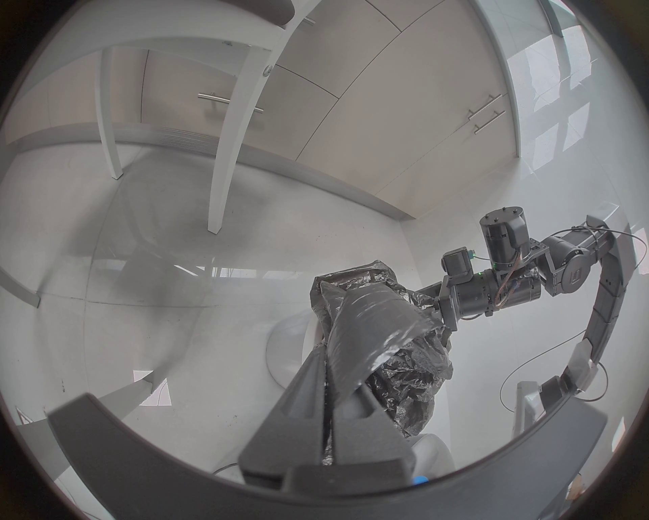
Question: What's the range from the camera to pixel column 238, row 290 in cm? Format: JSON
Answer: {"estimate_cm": 36.9}

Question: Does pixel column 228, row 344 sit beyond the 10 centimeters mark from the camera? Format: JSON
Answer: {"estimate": true}

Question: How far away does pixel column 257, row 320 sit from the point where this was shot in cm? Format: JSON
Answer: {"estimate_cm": 36.8}

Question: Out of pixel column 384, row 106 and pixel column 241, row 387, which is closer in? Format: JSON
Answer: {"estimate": "pixel column 241, row 387"}

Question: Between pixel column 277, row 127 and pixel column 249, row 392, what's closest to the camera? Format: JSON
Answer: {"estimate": "pixel column 249, row 392"}

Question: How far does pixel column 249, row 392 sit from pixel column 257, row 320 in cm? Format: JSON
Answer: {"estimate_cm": 15.8}

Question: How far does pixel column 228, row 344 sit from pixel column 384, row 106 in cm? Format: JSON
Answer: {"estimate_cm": 68.1}

